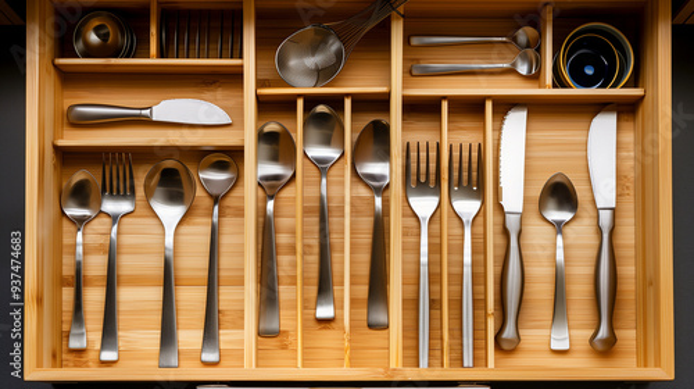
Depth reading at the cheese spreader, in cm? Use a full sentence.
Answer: The distance between the lens and the cheese spreader is 73.0cm.
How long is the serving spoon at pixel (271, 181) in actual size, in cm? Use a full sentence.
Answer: The physical length of the serving spoon at pixel (271, 181) comes to roughly 19.3cm.
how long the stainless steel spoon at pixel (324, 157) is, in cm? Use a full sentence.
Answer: The real-world length of the stainless steel spoon at pixel (324, 157) comes to approximately 19.6cm.
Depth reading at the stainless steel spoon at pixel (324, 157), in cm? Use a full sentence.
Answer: The photo places the stainless steel spoon at pixel (324, 157) at a depth of 73.3cm.
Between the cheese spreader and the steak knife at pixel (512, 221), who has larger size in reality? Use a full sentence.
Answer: Size-wise, of the cheese spreader and the steak knife at pixel (512, 221), the bigger one is the steak knife.
